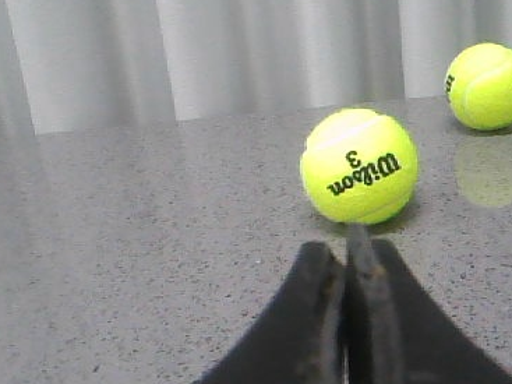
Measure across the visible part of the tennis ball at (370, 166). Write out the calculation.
Actual size ≈ 6.6 cm
Edge pixels: (300, 166), (417, 166)
Size in the image = 417 - 300 = 117 px
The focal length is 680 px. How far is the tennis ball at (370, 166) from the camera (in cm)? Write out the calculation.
Depth = focal length · actual size / size in the image = 680 · 6.6 / 117 = 38.4 cm
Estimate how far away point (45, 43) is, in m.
0.657
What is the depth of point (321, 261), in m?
0.109
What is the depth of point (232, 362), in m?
0.078
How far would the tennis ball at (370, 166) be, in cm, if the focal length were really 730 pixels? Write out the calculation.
Depth = focal length · actual size / size in the image = 730 · 6.6 / 117 = 41.2 cm
